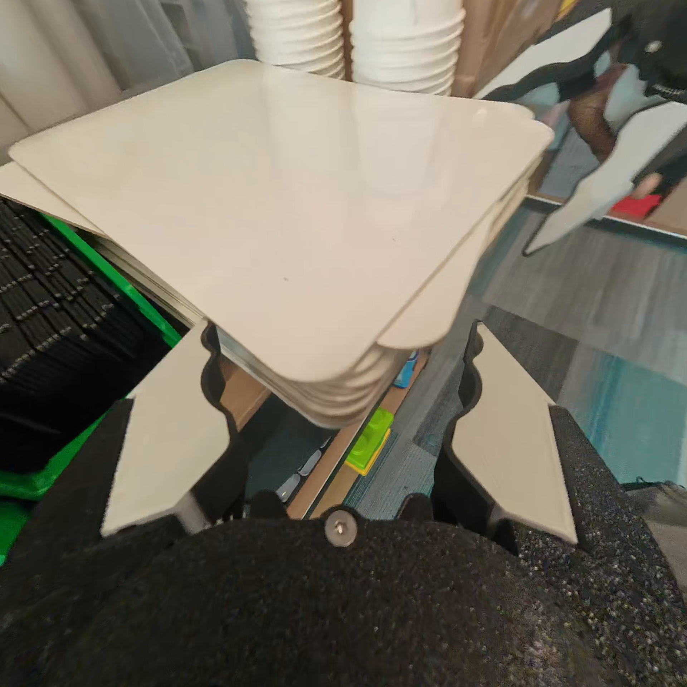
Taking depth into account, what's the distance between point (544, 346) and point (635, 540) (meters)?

About 1.716 meters, straight-line.

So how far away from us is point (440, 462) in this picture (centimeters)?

It's about 7.5 centimeters away.

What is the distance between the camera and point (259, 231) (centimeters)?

Its depth is about 14.4 centimeters.

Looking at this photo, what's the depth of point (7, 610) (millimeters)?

It's about 45 millimeters away.

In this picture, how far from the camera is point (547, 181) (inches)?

Around 74.3 inches.

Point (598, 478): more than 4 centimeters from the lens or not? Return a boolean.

true

